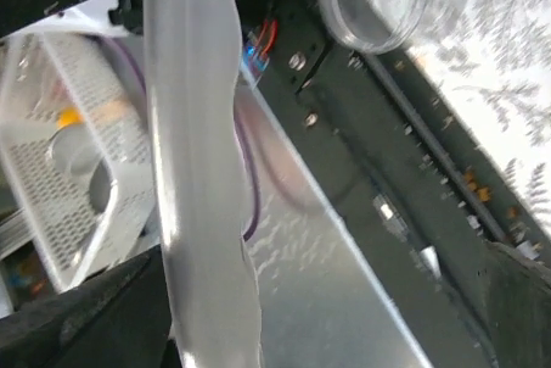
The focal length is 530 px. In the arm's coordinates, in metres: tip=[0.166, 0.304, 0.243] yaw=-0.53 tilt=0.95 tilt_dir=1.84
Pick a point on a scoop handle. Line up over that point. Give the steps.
Scoop handle: pixel (200, 171)
Where the gripper would land: (328, 253)
Offset right in the picture ≈ -0.006 m
Offset up in the picture ≈ 0.029 m
Picture right, in the arm's axes = (cos(yaw), sin(yaw)) = (cos(-0.53), sin(-0.53)) = (0.863, -0.506)
Picture up, in the arm's axes = (-sin(yaw), cos(yaw)) = (0.506, 0.863)
Move = offset right · picture right + offset up · picture up = -0.006 · (0.863, -0.506) + 0.029 · (0.506, 0.863) = (0.009, 0.028) m
Goal = tip + move = (0.166, 0.304) + (0.009, 0.028) = (0.175, 0.332) m
Distance to move = √(0.009² + 0.028²) = 0.029 m
Lined up before moving (within 0.02 m)? 0.029 ≥ 0.02, so no
